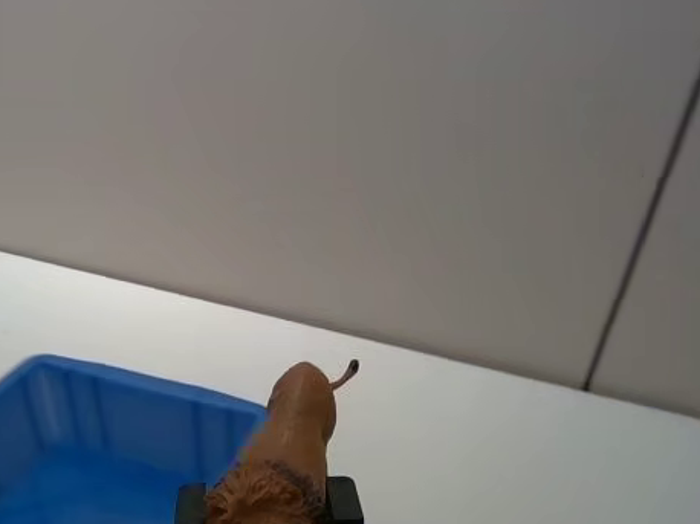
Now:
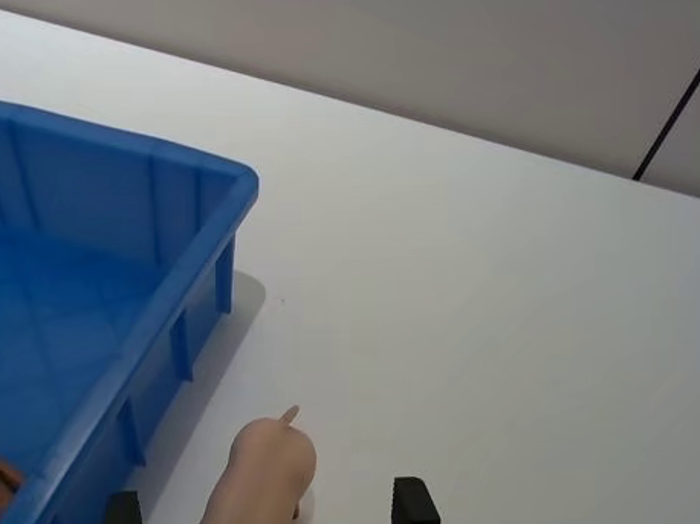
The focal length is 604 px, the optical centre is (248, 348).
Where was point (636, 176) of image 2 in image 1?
[585, 387]
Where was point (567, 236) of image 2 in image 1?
[528, 441]
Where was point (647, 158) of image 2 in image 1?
[591, 369]
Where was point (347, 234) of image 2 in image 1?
[348, 446]
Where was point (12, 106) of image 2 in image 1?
[96, 365]
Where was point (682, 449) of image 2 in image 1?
out of view
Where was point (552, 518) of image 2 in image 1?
out of view
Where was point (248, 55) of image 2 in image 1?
[267, 300]
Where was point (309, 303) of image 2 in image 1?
hidden
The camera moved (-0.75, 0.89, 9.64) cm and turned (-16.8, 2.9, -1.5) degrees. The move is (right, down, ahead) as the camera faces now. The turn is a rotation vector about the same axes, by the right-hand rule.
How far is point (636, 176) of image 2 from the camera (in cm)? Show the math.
Match in image 1: (585, 387)
Lens distortion: small
Corrected for the turn = (585, 387) rotated by (16.8, -2.9, 1.5) degrees = (554, 217)
Parallax in x = 554 - 636 = -82 px
Pixels from centre = 554 - 248 = 306 px
Depth = (focal length · move right - pixels from centre · move ahead) / parallax = (604 · (-0.75) - 306 · 9.64) / (-82) = (-453 - 2949.84) / (-82) = -3402.84 / (-82) = 41.5 cm
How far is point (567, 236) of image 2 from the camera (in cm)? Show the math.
Match in image 1: (528, 441)
Lens distortion: small
Corrected for the turn = (528, 441) rotated by (16.8, -2.9, 1.5) degrees = (491, 269)
Parallax in x = 491 - 567 = -76 px
Pixels from centre = 491 - 248 = 243 px
Depth = (focal length · move right - pixels from centre · move ahead) / parallax = (604 · (-0.75) - 243 · 9.64) / (-76) = (-453 - 2342.52) / (-76) = -2795.52 / (-76) = 36.8 cm
